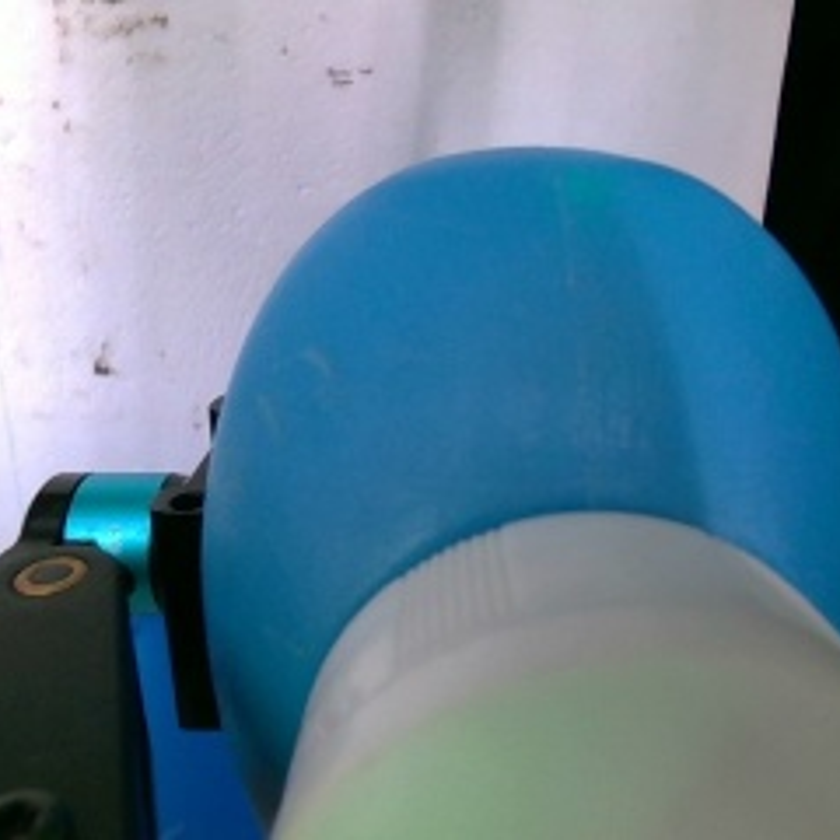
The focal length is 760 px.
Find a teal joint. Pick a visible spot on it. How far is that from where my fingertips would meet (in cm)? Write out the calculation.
Where the fingertips would meet: pixel (492, 462), depth ≈ 11.2 cm
Teal joint: pixel (106, 523), depth ≈ 9.9 cm
Forward = object depth - fingertip depth = 9.9 - 11.2 = -1.3 cm
Right of the fingertips ≈ -5.2 cm
Down from the fingertips ≈ 0.7 cm
Straight-line distance = √(forward² + right² + down²) = √((-1.3)² + (-5.2)² + 0.7²) = 5.4 cm
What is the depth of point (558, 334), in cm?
7.9
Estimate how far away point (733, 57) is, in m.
0.277
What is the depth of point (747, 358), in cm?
8.1
